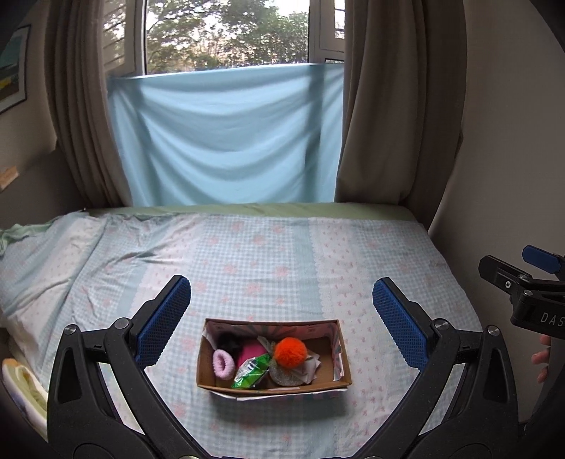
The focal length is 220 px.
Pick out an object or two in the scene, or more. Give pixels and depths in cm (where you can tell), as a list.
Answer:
- light blue cloth (226, 134): 100.3 cm
- cardboard box (340, 378): 37.5 cm
- bed (268, 254): 74.8 cm
- orange pom-pom (290, 351): 40.5 cm
- pink fuzzy ring (223, 364)
- green packet (251, 371): 37.0 cm

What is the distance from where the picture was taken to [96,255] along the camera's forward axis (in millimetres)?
688

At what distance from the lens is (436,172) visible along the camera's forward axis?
2.768 feet

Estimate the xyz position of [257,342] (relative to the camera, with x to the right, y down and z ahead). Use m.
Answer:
(-0.061, 0.305, 0.464)

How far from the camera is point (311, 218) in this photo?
89.6 cm

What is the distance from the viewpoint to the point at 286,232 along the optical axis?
830mm

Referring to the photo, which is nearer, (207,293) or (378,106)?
(207,293)

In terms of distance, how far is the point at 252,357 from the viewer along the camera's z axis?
1.410 ft

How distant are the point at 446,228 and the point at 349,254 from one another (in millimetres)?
603

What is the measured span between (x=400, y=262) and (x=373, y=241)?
5.41 inches

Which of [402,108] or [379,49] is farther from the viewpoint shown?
[402,108]

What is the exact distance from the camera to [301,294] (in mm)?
626

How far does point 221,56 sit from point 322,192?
0.911 metres

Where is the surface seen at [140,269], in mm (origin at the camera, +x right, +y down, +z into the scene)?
(-524, 196, 663)

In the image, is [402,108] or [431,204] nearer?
[402,108]

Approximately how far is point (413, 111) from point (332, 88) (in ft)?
1.295

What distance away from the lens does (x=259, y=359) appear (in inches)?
14.97

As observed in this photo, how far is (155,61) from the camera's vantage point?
2.471 feet
